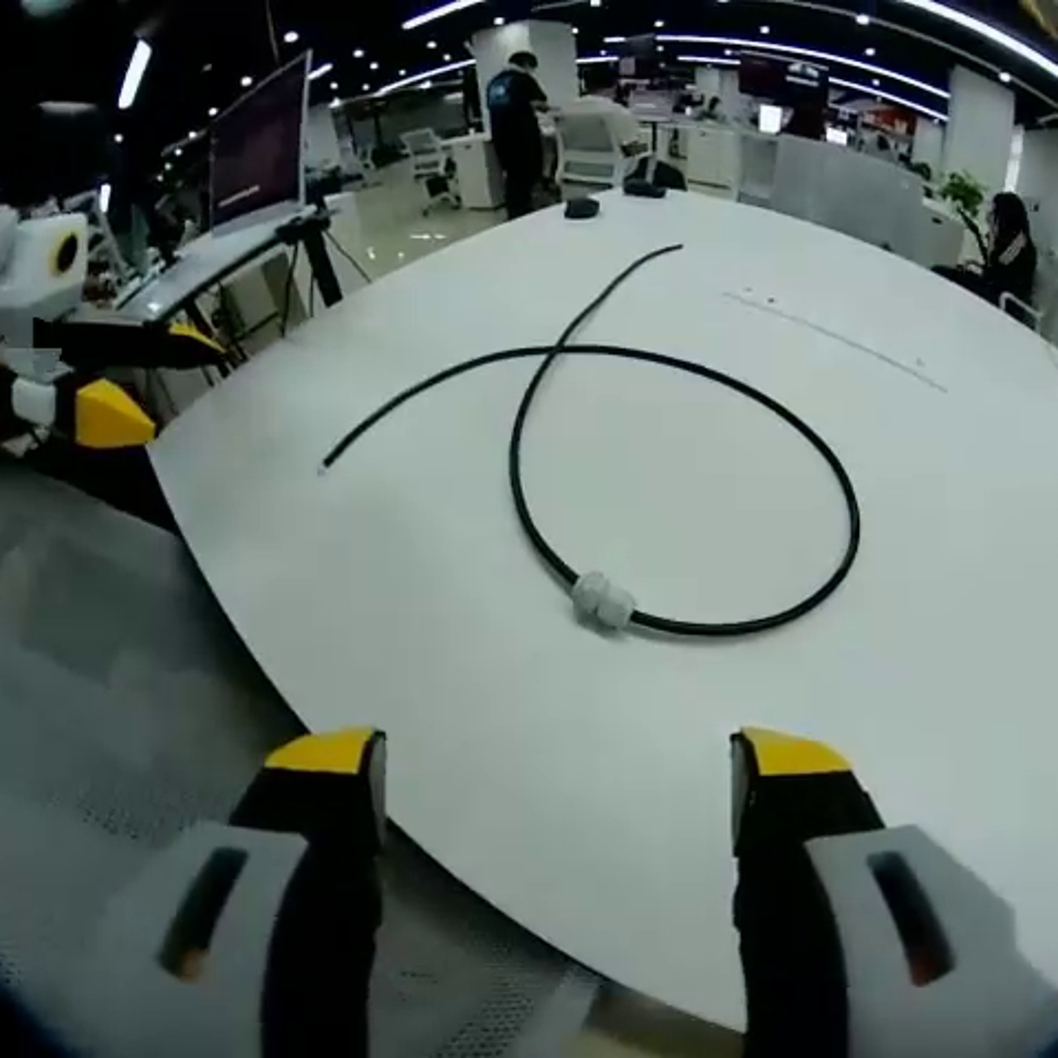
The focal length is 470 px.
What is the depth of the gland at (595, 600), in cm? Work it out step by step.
Real span ≈ 3.6 cm
Edges: (573, 584), (630, 626)
Span in the image = √((630 - 573)² + (626 - 584)²) = 71 px
Distance = focal length · real span / span in the image = 470 · 3.6 / 71 = 23.8 cm
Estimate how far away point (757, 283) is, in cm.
50.0
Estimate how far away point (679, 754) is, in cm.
19.3
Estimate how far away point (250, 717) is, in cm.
21.6
